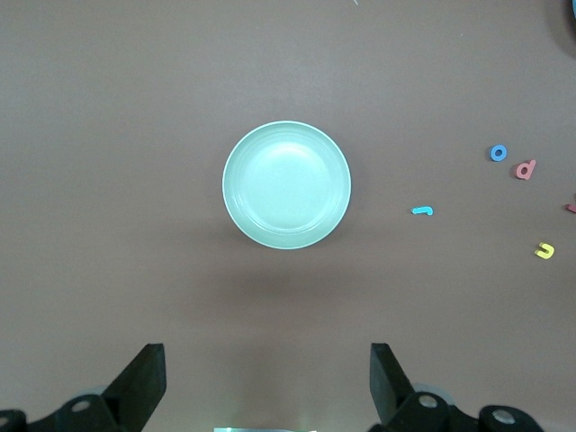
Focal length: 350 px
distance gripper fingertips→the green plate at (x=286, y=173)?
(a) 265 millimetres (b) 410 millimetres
(b) 410 millimetres
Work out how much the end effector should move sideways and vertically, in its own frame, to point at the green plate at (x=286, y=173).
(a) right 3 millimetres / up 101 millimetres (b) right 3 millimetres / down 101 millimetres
(a) right 3 millimetres / up 101 millimetres
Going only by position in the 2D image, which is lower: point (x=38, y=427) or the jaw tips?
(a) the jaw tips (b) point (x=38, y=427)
(b) point (x=38, y=427)
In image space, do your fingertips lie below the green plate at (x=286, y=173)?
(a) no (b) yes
(b) yes
